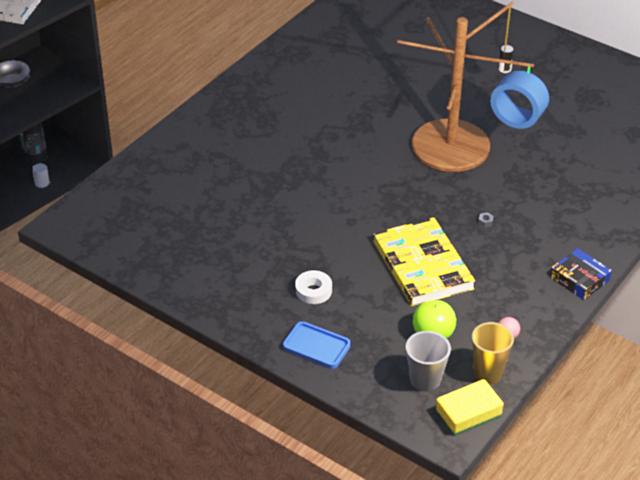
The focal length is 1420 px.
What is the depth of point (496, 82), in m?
3.07
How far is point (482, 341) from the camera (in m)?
2.44
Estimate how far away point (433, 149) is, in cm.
287.8
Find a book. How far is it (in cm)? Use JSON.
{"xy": [423, 261], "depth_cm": 263.1}
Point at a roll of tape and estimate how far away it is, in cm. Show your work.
Location: (526, 87)
Edge pixels: (503, 122), (536, 77)
Span in pixels = √((536 - 503)² + (122 - 77)²) = 56 px
True span ≈ 10.9 cm
Distance = focal length · true span / span in pixels = 1420 · 10.9 / 56 = 276.4 cm
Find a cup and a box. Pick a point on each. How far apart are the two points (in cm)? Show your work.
Cup: pixel (491, 351), depth ≈ 237.3 cm
Box: pixel (580, 274), depth ≈ 260.0 cm
Gap across the image ≈ 22.7 cm
Depth gap = 260.0 - 237.3 = 22.7 cm
Distance = √(gap across the image² + depth gap²) = √(22.7² + 22.7²) = 32.1 cm
